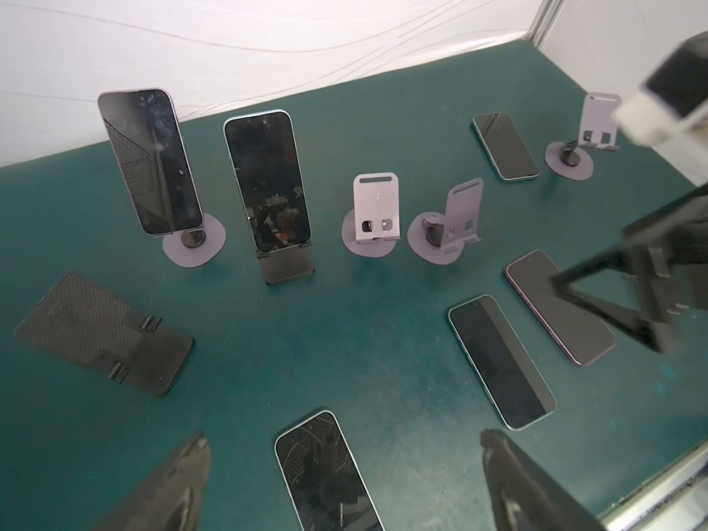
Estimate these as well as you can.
Would panning the wrist camera slightly right bring the phone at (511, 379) nearer the image centre? Answer: yes
For the phone to switch to the other side of the gripper, must it move left or right in the camera's view? Answer: left
